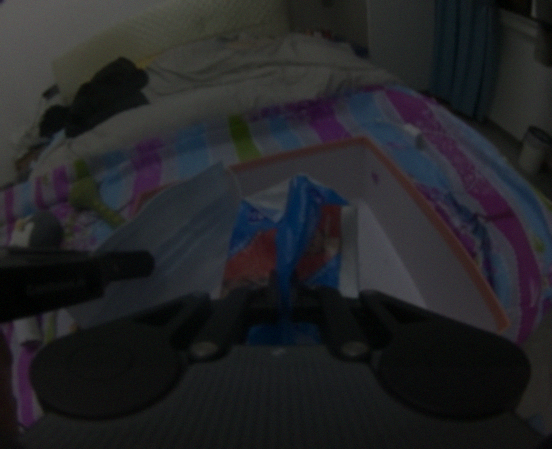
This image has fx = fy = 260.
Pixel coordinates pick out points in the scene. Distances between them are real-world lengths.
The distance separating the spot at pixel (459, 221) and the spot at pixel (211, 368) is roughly 36 cm.
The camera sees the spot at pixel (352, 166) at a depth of 37 cm.
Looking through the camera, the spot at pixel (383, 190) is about 33 cm away.
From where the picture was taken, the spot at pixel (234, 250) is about 19 cm away.
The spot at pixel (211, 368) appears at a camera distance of 5 cm.
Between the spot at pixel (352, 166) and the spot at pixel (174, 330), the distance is 35 cm.
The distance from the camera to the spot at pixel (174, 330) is 7 cm.
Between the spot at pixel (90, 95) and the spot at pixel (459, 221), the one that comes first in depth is the spot at pixel (459, 221).
